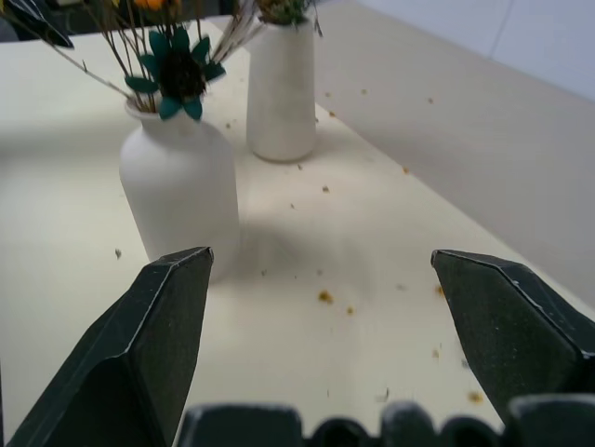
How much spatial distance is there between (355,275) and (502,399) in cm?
24.4

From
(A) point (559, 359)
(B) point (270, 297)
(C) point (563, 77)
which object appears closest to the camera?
(A) point (559, 359)

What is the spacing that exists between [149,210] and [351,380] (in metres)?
0.177

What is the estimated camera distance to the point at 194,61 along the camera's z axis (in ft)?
0.607

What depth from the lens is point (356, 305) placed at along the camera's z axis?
295mm

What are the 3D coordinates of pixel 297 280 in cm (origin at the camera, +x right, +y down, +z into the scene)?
(0.4, 4.8, 30.7)

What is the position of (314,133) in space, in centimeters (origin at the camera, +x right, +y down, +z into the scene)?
(2.4, -9.9, 40.7)

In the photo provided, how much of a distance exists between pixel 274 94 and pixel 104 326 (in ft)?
1.065

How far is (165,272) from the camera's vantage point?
2.90 inches

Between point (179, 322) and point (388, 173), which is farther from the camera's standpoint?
point (388, 173)

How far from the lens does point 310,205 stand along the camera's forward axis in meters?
0.374

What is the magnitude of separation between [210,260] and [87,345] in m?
0.048

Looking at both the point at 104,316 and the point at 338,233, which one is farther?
the point at 338,233

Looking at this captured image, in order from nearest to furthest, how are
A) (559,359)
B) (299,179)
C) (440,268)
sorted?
(559,359), (440,268), (299,179)

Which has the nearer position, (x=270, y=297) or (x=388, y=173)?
(x=270, y=297)

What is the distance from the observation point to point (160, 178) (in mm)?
222

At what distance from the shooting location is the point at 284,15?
0.311 metres

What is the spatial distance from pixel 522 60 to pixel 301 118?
489 millimetres

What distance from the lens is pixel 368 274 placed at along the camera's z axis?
0.319 m

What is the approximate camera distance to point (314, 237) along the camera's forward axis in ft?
1.123

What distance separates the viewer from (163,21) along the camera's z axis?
0.571 ft

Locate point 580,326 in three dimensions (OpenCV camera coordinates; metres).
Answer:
(0.048, 0.017, 0.061)
